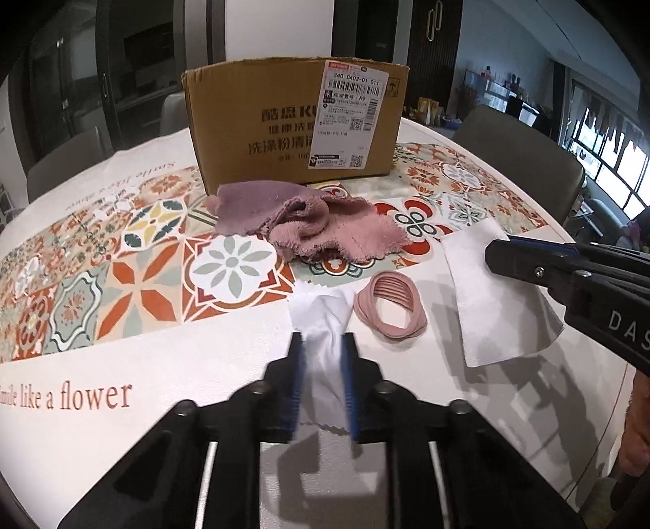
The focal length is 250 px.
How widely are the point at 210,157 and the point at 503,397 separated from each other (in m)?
0.32

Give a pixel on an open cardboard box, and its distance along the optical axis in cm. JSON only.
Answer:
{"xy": [293, 122], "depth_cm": 21.0}

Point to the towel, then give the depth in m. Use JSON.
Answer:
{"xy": [488, 293], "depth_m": 0.116}

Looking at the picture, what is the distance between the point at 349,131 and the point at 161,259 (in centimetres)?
23.0

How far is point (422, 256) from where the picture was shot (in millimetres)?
207

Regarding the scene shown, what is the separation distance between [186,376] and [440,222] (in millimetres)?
269

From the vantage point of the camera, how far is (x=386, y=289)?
174 mm

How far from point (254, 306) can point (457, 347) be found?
0.475 feet

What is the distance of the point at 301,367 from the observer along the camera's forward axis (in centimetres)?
10.1

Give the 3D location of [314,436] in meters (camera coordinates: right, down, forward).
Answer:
(-0.004, 0.085, 0.115)

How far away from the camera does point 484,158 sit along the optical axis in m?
0.45

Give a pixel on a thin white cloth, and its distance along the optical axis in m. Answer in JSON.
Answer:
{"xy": [323, 322], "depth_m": 0.153}

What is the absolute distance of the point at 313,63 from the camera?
0.17 metres

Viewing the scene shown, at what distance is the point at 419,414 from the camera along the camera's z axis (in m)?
0.06

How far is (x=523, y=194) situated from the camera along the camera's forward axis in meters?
0.33

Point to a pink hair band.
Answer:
(392, 311)

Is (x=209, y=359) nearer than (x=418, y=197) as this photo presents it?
Yes

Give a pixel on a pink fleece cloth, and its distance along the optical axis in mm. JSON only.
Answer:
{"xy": [309, 224], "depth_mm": 199}

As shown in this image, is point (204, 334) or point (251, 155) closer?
point (204, 334)

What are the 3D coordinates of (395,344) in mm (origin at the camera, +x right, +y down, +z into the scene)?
(47, 44, 153)

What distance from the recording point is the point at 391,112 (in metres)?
0.23

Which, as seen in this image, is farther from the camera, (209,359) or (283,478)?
(209,359)
